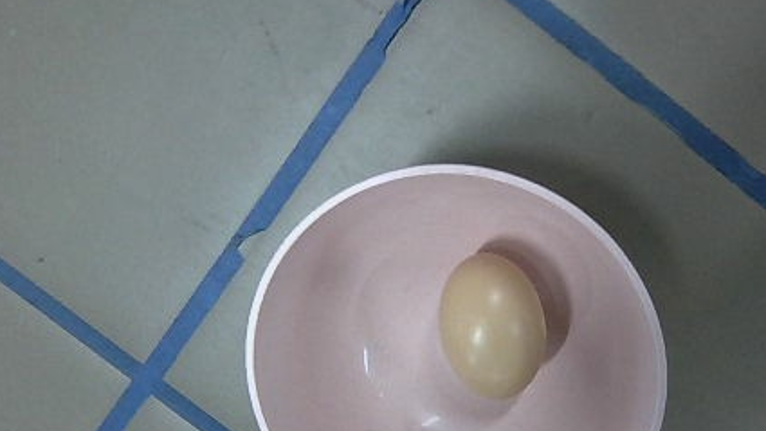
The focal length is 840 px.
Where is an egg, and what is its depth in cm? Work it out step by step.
Position in the image: (492, 330)
Endpoints: (492, 253), (492, 397)
Apparent size = 397 − 253 = 144 px
Actual size ≈ 5.7 cm
Distance = focal length × actual size / apparent size = 840 × 5.7 / 144 = 33.2 cm
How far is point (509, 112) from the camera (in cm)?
33.5
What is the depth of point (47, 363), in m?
0.389
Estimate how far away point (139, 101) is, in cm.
35.0
